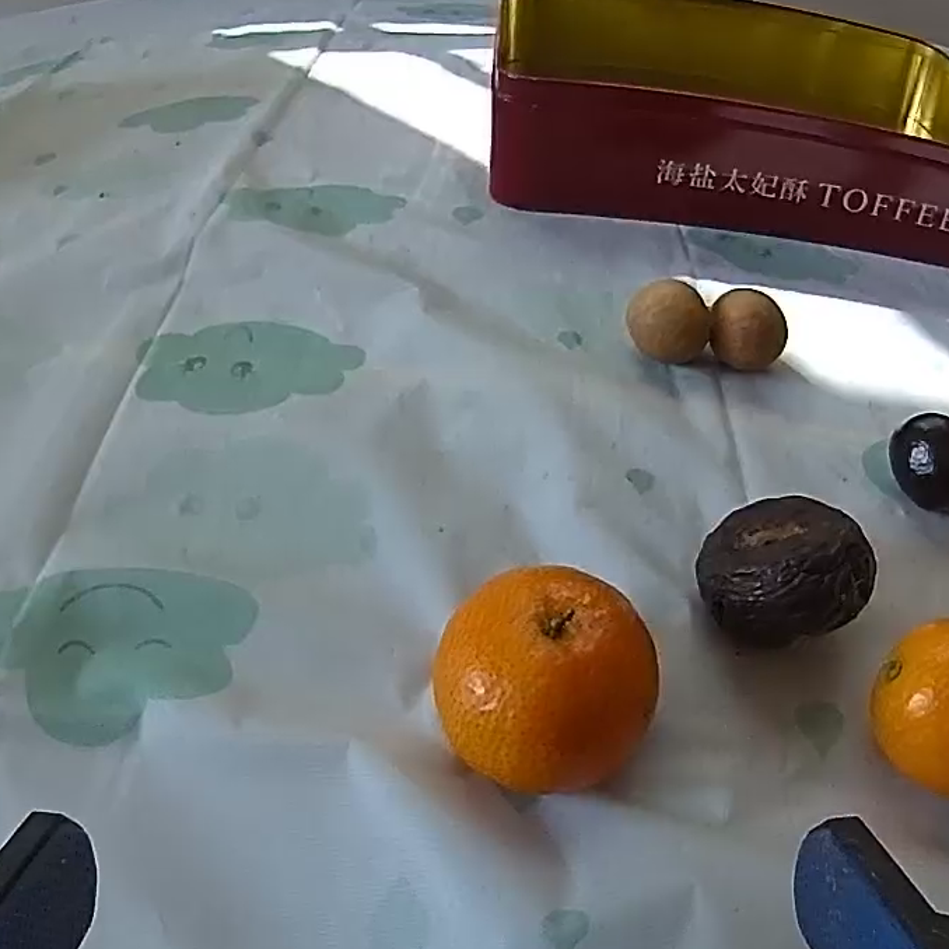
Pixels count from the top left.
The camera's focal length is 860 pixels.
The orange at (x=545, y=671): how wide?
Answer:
The width across the orange at (x=545, y=671) works out to 4.0cm.
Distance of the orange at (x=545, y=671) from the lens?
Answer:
The orange at (x=545, y=671) is at a depth of 14.2cm.
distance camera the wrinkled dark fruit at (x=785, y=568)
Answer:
The distance from the camera to the wrinkled dark fruit at (x=785, y=568) is 15.6cm.
